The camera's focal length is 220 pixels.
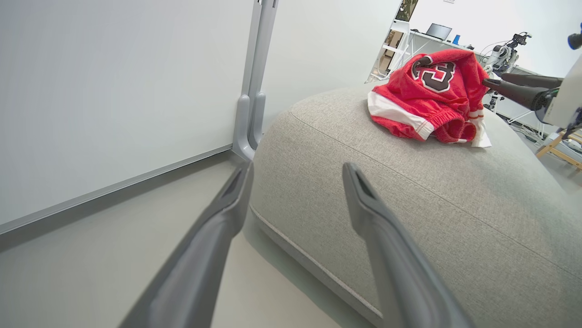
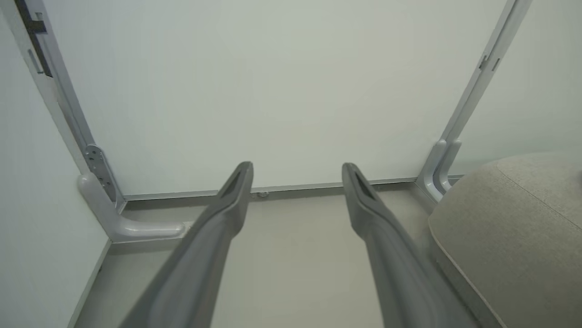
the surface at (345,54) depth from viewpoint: 49.0 cm
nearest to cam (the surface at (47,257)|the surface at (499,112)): the surface at (47,257)
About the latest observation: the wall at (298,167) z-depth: 64.6 cm
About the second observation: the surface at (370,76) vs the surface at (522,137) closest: the surface at (370,76)
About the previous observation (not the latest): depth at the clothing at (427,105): 31.3 cm
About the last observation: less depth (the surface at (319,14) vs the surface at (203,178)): the surface at (319,14)
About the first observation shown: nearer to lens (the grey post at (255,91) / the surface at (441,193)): the surface at (441,193)
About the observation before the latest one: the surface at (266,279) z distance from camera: 45.4 cm
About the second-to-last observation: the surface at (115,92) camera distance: 37.5 cm
